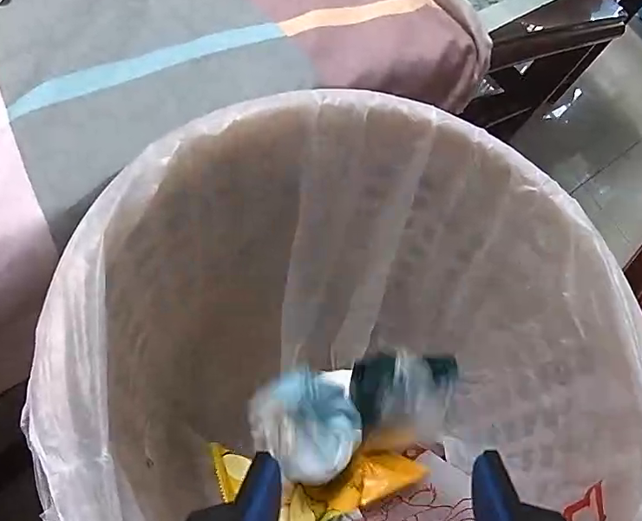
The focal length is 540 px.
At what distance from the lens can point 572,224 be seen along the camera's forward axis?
0.261m

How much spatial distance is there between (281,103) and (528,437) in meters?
0.233

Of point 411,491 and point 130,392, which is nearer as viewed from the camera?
point 130,392

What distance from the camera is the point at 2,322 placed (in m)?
0.198

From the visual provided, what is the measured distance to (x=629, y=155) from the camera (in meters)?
1.153

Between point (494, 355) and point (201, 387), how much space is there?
0.607 feet

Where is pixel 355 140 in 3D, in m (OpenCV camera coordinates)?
(0.016, -0.061, 0.263)

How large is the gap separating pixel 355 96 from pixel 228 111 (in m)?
0.064

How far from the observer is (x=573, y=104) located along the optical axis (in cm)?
117.3

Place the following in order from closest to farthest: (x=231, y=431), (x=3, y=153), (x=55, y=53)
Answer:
(x=3, y=153) < (x=55, y=53) < (x=231, y=431)

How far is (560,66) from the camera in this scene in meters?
0.555

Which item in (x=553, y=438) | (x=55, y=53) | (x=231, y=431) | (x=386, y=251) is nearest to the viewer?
(x=55, y=53)

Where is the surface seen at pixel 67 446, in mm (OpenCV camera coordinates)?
(-84, 57, 151)

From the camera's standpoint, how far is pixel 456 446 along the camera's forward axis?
0.347 m

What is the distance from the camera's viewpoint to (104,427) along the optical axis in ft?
0.529

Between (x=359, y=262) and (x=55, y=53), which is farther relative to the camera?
(x=359, y=262)

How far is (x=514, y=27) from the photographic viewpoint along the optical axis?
14.84 inches

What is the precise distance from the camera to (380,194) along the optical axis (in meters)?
0.288

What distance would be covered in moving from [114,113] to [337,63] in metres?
0.123

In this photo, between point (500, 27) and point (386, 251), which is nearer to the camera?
point (386, 251)

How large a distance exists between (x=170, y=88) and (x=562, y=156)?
1.010 m

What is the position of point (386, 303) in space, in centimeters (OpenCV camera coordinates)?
(4.3, 2.8, 34.8)

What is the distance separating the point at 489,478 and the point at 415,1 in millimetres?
324
